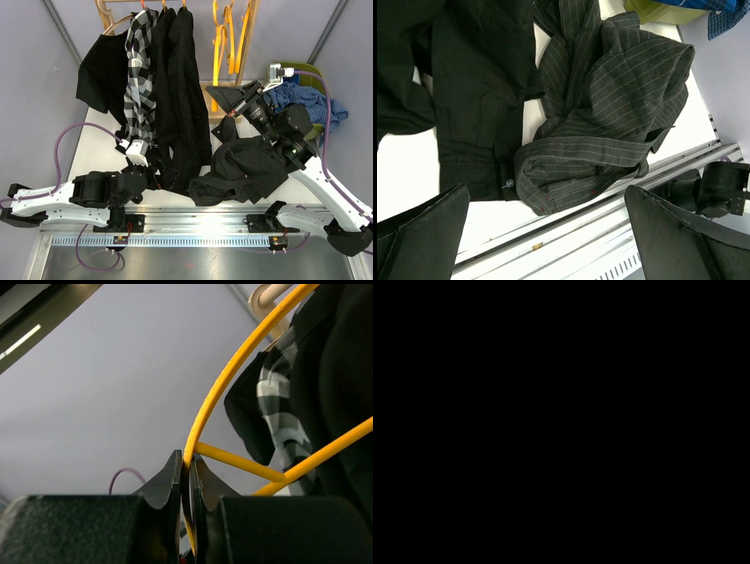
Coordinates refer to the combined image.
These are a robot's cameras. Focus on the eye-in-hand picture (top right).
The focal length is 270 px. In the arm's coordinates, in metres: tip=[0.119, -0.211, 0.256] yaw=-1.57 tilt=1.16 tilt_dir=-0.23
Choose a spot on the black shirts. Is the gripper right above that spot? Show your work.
Black shirts: at (469, 95)
Going straight down, the gripper lands at: (465, 211)
Error right in the image ≈ -0.016 m
Error up in the image ≈ 0.146 m
Image right, in the arm's axes = (cos(yaw), sin(yaw)) = (cos(-1.57), sin(-1.57)) = (0.001, -1.000)
Image up, in the arm's axes = (-sin(yaw), cos(yaw)) = (1.000, 0.001)
Move = error right · image right + error up · image up = -0.016 · (0.001, -1.000) + 0.146 · (1.000, 0.001) = (0.146, 0.016) m
New position = tip + move = (0.119, -0.211) + (0.146, 0.016) = (0.265, -0.195) m
Distance to move = √(0.146² + 0.016²) = 0.147 m
Lined up (within 0.02 m)? 0.147 ≥ 0.02, so no
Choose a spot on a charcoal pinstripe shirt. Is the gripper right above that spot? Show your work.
Charcoal pinstripe shirt: at (607, 115)
Going straight down, the gripper lands at: (465, 211)
Error right in the image ≈ 0.155 m
Error up in the image ≈ 0.128 m
Image right, in the arm's axes = (cos(yaw), sin(yaw)) = (cos(-1.57), sin(-1.57)) = (0.001, -1.000)
Image up, in the arm's axes = (-sin(yaw), cos(yaw)) = (1.000, 0.001)
Move = error right · image right + error up · image up = 0.155 · (0.001, -1.000) + 0.128 · (1.000, 0.001) = (0.128, -0.155) m
New position = tip + move = (0.119, -0.211) + (0.128, -0.155) = (0.247, -0.366) m
Distance to move = √(0.128² + (-0.155)²) = 0.201 m
Lined up (within 0.02 m)? 0.201 ≥ 0.02, so no
